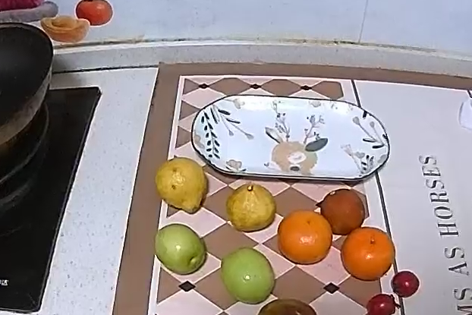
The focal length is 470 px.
Would turning the camera to the right make the empty oval patterned plate at pixel (369, 133) drift toward the edge of the frame?
Answer: no
Does moving the dark red-brown fruit at pixel (343, 210) to the image centre require increasing its x-coordinate?
Answer: no
If you stood opposite the camera facing the lens, which side is the empty oval patterned plate at pixel (369, 133) on, left or right?
Answer: left
